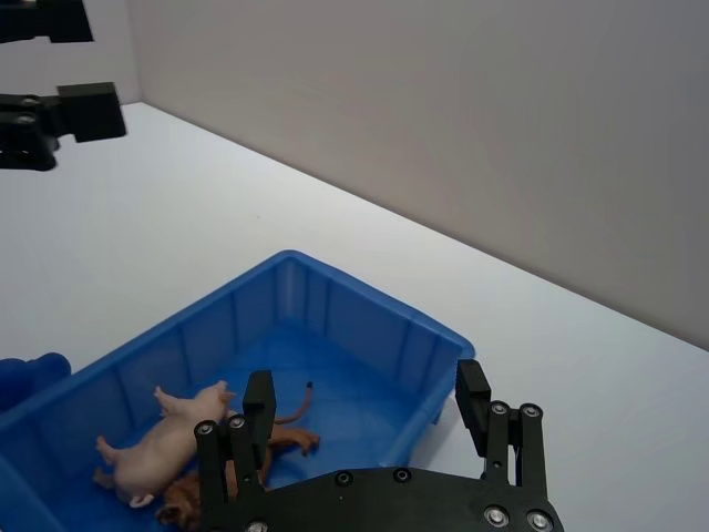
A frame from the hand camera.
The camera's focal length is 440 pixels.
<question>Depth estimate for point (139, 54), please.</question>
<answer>About 77.9 cm</answer>
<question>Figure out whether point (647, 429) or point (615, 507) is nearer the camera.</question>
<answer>Point (615, 507)</answer>
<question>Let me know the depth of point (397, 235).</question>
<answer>About 54.7 cm</answer>
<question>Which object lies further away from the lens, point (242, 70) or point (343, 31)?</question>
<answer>Point (242, 70)</answer>
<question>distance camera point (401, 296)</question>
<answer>About 45.1 cm</answer>
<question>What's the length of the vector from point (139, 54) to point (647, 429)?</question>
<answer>About 91.4 cm</answer>
